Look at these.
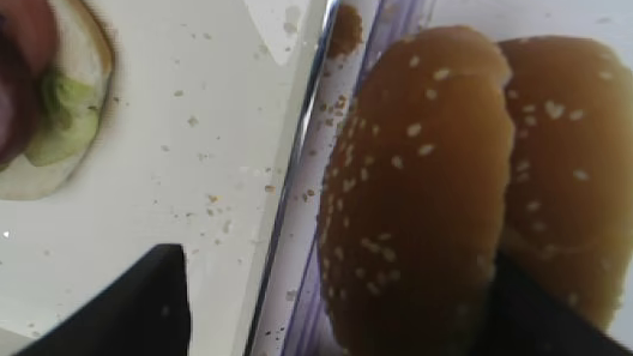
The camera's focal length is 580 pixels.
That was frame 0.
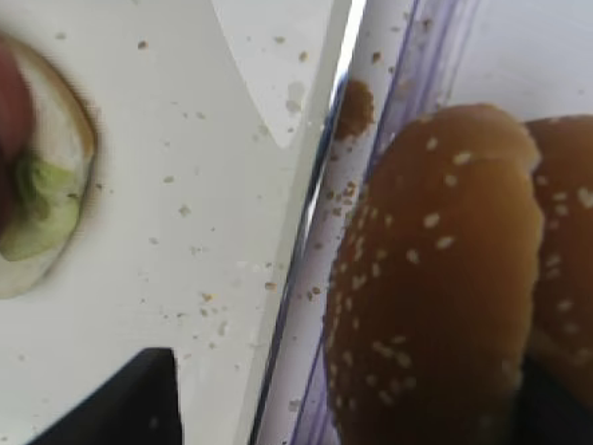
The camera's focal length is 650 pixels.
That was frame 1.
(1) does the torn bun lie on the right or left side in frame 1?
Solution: Right.
